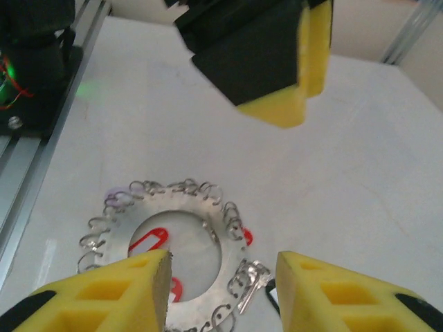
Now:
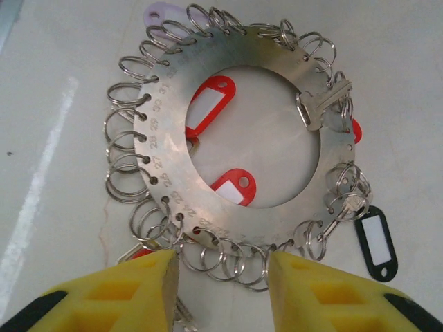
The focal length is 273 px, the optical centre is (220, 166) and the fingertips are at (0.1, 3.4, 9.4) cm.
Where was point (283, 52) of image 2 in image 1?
[190, 198]
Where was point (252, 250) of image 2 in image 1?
out of view
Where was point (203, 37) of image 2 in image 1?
[138, 199]
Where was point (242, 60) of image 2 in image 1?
[163, 208]
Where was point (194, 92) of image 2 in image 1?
[133, 234]
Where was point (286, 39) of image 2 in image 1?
[190, 190]
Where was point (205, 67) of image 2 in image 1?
[140, 217]
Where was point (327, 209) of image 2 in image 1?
[232, 295]
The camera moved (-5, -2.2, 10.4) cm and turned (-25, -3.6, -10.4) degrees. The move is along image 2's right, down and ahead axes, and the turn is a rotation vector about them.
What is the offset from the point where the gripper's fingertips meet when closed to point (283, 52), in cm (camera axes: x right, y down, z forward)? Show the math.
Same point in image 1: (190, 198)
Lens distortion: small
Corrected for the turn = (190, 198) rotated by (25, 3.6, 10.4) degrees = (212, 72)
Parallax in x = 212 - 283 = -71 px
Pixels from centre = 212 - 220 = -8 px
Depth = (focal length * move right - pixels from centre * move ahead) / parallax = (273 * (-5) - (-8) * 10.4) / (-71) = (-1365 - (-83.2)) / (-71) = -1281.8 / (-71) = 18.1 cm
Right of the camera = (x - centre x) * depth / focal length = (283 - 220) * 18.1 / 273 = 4.2 cm
Down from the camera = (y - centre y) * depth / focal length = (52 - 166) * 18.1 / 273 = -7.6 cm
From the fingertips = (right, down, depth) - fingertips = (4.2, -7.6, 18.1) - (0.1, 3.4, 9.4) = (4.1, -11.0, 8.7) cm
Between the fingers? no
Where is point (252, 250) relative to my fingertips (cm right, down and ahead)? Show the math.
Same point in image 1: out of view, so can't triangulate
Depth ≈ 15.1 cm
Right of the camera = (x - centre x) * depth / focal length = (252 - 220) * 15.1 / 273 = 1.8 cm
Down from the camera = (y - centre y) * depth / focal length = (250 - 166) * 15.1 / 273 = 4.6 cm
From the fingertips = (right, down, depth) - fingertips = (1.8, 4.6, 15.1) - (0.1, 3.4, 9.4) = (1.7, 1.2, 5.7) cm
Between the fingers? no
